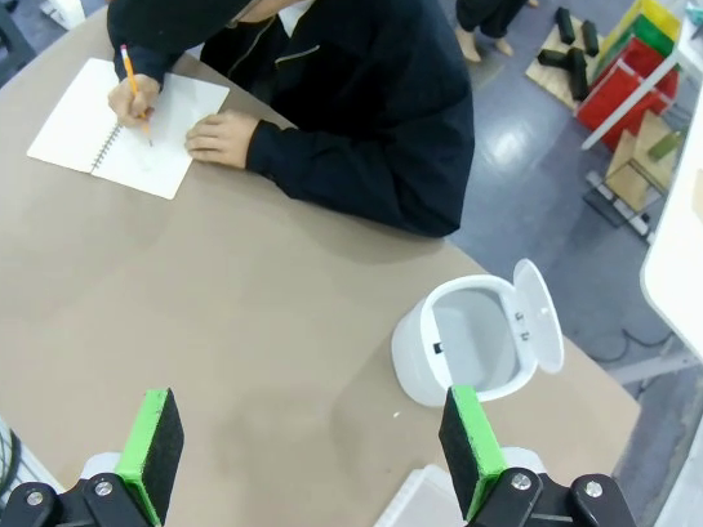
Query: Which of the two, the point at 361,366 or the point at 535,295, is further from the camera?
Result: The point at 361,366
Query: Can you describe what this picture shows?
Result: A person in a dark jacket writes with a pencil in a spiral notebook at a beige table, with a small white lidded bin and two green-and-black gripper fingers nearer the camera.
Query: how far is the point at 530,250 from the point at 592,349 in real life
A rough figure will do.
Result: Around 18 inches
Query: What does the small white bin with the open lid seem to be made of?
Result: White plastic
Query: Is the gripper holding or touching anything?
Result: No, the gripper is open with nothing between its fingers.
